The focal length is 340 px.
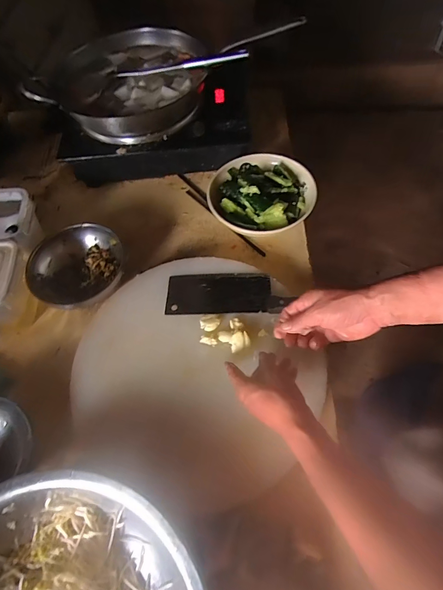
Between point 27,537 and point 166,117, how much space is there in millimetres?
736

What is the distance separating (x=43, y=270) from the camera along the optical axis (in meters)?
0.626

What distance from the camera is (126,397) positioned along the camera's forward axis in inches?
19.71

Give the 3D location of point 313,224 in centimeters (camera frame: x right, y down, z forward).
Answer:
(49.3, -37.6, 183.9)

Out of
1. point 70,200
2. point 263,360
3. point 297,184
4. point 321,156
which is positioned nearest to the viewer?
point 263,360

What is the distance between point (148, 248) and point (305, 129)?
1.453 meters

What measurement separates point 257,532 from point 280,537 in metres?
0.031

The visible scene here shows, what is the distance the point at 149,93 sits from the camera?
0.720 metres

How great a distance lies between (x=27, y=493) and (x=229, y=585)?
0.262 meters

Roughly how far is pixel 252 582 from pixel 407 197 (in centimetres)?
192.6

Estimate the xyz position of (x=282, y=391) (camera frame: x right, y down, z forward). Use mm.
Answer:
(70, 110, 390)

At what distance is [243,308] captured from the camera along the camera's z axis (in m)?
0.567

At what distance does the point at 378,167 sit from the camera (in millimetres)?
1798

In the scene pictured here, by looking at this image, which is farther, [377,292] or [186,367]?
[186,367]

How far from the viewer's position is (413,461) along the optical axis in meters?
0.423

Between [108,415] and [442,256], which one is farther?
[442,256]

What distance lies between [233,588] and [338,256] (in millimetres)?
1610

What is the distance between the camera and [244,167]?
2.321 feet

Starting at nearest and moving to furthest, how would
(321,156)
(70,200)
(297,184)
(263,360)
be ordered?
(263,360), (297,184), (70,200), (321,156)

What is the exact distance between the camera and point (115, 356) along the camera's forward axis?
1.757 feet

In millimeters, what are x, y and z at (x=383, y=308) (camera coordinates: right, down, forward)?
(188, 16, 398)

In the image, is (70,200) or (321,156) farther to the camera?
(321,156)

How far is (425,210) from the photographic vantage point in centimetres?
185.1
